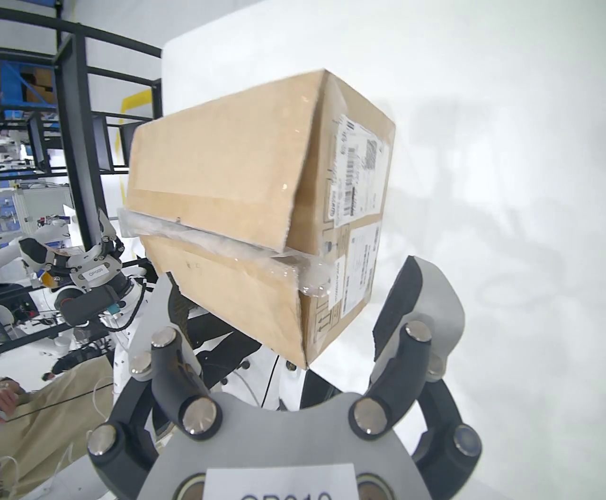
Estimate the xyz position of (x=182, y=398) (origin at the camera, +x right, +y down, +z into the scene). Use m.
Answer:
(-0.031, 0.040, 0.064)

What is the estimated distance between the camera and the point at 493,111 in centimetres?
19.5

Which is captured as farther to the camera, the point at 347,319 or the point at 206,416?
the point at 347,319

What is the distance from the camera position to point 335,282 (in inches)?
8.65

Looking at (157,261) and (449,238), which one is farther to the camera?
(157,261)

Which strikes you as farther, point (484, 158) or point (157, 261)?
point (157, 261)

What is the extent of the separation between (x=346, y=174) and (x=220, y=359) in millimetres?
1075

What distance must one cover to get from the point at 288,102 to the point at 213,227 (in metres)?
0.121

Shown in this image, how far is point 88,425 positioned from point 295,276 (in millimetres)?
949

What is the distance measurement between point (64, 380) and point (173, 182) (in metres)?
0.937

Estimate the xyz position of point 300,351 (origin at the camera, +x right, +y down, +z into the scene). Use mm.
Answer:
(7, 86, 206)

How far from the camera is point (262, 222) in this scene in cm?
17.2

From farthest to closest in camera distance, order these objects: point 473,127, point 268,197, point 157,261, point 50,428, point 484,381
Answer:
point 50,428 → point 157,261 → point 484,381 → point 473,127 → point 268,197

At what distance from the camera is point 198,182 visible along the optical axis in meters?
0.221

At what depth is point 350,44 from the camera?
25.5 cm

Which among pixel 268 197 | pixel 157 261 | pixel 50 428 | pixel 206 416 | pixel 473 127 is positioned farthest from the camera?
pixel 50 428

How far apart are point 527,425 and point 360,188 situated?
342 mm

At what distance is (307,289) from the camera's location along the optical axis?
0.616 ft

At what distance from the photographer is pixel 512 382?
0.243m

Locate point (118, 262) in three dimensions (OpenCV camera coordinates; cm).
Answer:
(-30.8, 1.0, 39.9)

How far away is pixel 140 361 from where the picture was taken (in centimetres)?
7.7

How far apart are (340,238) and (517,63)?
0.757 feet

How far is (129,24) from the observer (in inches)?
62.52
